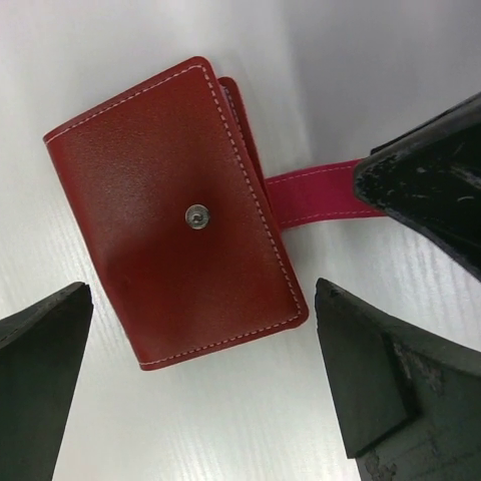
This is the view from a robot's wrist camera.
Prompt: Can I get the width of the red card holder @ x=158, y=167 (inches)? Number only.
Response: 2.9

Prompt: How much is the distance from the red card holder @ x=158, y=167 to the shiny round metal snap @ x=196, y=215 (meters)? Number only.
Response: 0.022

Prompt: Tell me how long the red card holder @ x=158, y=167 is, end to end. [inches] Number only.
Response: 4.0

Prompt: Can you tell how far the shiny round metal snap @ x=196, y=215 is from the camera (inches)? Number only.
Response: 5.6

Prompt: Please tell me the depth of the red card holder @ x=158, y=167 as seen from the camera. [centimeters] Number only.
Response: 14.2

